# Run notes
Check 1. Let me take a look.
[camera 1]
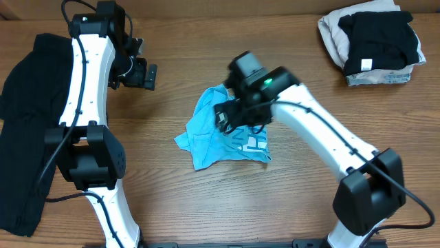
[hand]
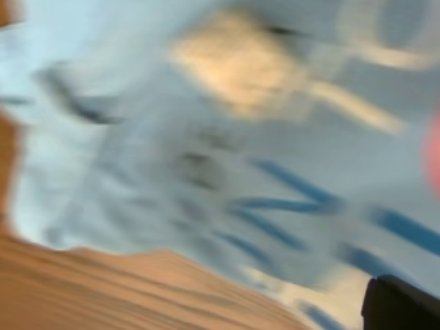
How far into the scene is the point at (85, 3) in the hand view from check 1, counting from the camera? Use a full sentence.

In camera coordinates, the point at (85, 3) in the hand view from check 1 has a depth of 210 mm.

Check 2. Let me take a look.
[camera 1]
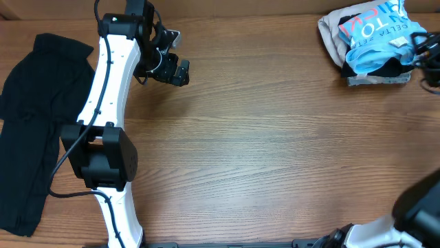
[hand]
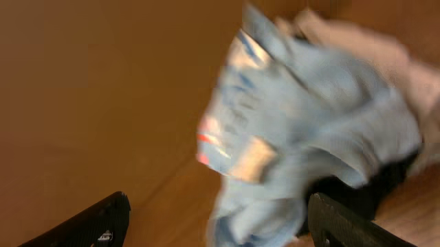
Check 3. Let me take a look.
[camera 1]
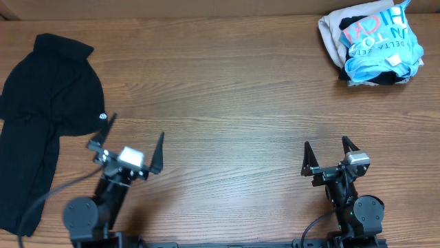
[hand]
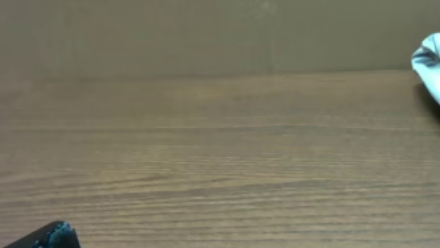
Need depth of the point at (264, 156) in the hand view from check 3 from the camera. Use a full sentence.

The point at (264, 156) in the hand view from check 3 sits 458 mm from the camera.

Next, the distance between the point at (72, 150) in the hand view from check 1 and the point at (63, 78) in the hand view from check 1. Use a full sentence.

As the crow flies, the point at (72, 150) in the hand view from check 1 to the point at (63, 78) in the hand view from check 1 is 42 mm.

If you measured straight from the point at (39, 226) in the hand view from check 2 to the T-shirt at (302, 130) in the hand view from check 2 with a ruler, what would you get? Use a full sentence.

Going straight from the point at (39, 226) in the hand view from check 2 to the T-shirt at (302, 130) in the hand view from check 2 covers 711 mm.

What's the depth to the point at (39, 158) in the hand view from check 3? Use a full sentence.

Relative to the camera, the point at (39, 158) in the hand view from check 3 sits at a depth of 534 mm.

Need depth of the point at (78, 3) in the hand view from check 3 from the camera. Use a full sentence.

The point at (78, 3) in the hand view from check 3 appears at a camera distance of 659 mm.

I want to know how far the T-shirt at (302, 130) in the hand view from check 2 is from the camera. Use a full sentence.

The camera depth at the T-shirt at (302, 130) in the hand view from check 2 is 186 mm.

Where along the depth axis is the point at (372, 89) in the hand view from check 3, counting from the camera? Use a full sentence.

From where the picture was taken, the point at (372, 89) in the hand view from check 3 is about 548 mm away.

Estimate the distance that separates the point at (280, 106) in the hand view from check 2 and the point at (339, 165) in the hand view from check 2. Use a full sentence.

The actual distance between the point at (280, 106) in the hand view from check 2 and the point at (339, 165) in the hand view from check 2 is close to 68 mm.

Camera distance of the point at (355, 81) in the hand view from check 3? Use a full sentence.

From the lens, the point at (355, 81) in the hand view from check 3 is about 576 mm away.

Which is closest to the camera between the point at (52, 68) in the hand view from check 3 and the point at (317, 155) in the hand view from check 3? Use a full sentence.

When the point at (52, 68) in the hand view from check 3 and the point at (317, 155) in the hand view from check 3 are compared by distance to the camera, the closer is the point at (317, 155) in the hand view from check 3.

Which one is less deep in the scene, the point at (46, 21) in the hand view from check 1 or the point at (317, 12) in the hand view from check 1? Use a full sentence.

Depth-wise, of the point at (46, 21) in the hand view from check 1 and the point at (317, 12) in the hand view from check 1, the nearer is the point at (317, 12) in the hand view from check 1.

